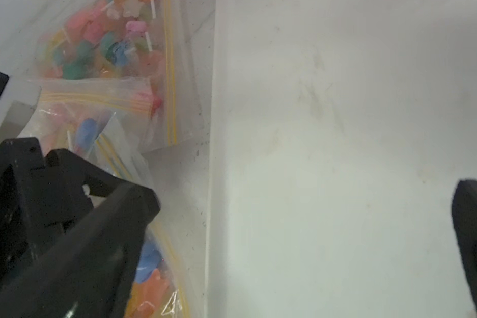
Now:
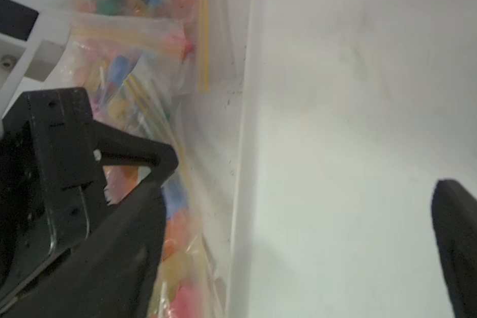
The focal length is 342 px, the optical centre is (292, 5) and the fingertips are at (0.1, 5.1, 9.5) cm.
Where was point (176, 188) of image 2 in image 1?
[151, 246]
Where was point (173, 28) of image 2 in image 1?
[141, 86]
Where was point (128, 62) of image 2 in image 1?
[96, 124]
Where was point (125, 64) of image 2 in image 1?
[94, 126]
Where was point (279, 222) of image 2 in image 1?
[252, 262]
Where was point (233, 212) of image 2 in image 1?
[207, 260]
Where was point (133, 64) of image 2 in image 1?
[102, 125]
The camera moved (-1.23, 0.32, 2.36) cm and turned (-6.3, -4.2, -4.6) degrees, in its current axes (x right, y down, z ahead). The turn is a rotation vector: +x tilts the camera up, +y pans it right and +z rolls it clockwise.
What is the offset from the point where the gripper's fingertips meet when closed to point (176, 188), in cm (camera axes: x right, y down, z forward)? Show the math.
In image 1: (151, 246)
Lens distortion: small, but non-square pixels can throw off triangulation
Depth ≈ 24.8 cm
Right of the camera ≈ -8.4 cm
Down from the camera ≈ 12.4 cm
From the fingertips = (right, down, depth) − fingertips = (-8.4, 12.4, 24.8) − (0.1, 5.1, 9.5) = (-8.5, 7.3, 15.3) cm
Would closing now pinch that exact spot? no
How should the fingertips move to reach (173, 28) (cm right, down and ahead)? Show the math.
In image 1: (141, 86)
Lens distortion: small
Corrected for the turn = (141, 86) rotated by (6.3, 4.2, 4.6) degrees = (168, 35)
Disparity in y = 35 − 28 = 7 px, too small to triangulate
Depth ≈ 28.4 cm
Right of the camera = (x − centre x) × depth ÷ focal length = (173 − 292) × 28.4 ÷ 342 = -9.9 cm
Down from the camera = (y − centre y) × depth ÷ focal length = (28 − 5) × 28.4 ÷ 342 = 1.9 cm
From the fingertips = (right, down, depth) − fingertips = (-9.9, 1.9, 28.4) − (0.1, 5.1, 9.5) = (-10.0, -3.2, 18.9) cm
Would closing now pinch that exact spot? no
